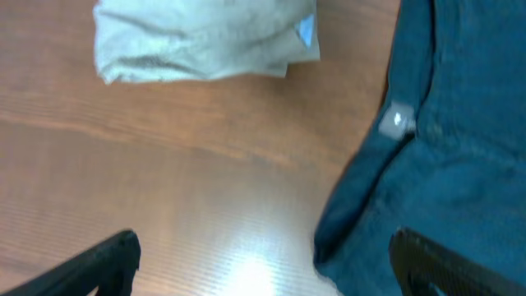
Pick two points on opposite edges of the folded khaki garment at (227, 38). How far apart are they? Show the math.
Real size ≈ 27.3 cm
Edges: (94, 42), (316, 37)
Apparent size = √((316 - 94)² + (42 - 37)²) = 222 px
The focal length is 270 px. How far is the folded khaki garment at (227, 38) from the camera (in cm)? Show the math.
Depth = focal length × real size / apparent size = 270 × 27.3 / 222 = 33.2 cm
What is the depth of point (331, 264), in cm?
31.7
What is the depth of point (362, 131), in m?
0.329
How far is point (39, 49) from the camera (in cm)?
37.5
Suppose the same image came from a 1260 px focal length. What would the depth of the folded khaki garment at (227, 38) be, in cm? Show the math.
Depth = focal length × real size / apparent size = 1260 × 27.3 / 222 = 154.9 cm
